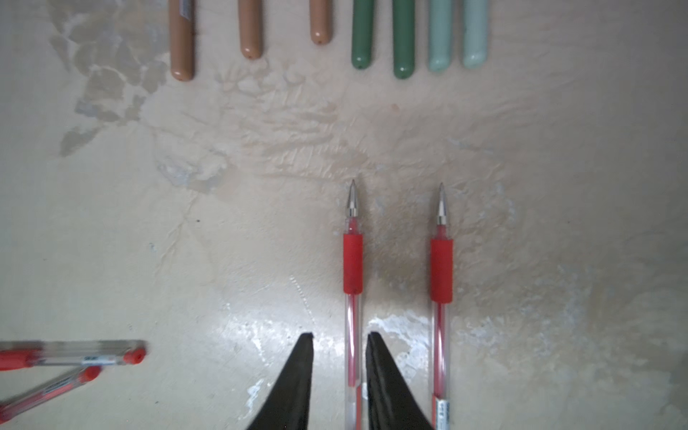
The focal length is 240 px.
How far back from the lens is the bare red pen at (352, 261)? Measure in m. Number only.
0.126
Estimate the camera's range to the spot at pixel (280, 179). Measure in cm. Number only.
13.7
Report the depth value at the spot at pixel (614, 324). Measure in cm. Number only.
11.6
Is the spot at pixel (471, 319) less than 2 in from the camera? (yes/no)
no
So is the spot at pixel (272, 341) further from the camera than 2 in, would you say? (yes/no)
yes
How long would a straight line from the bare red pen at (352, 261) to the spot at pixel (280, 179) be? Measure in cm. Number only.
5.9
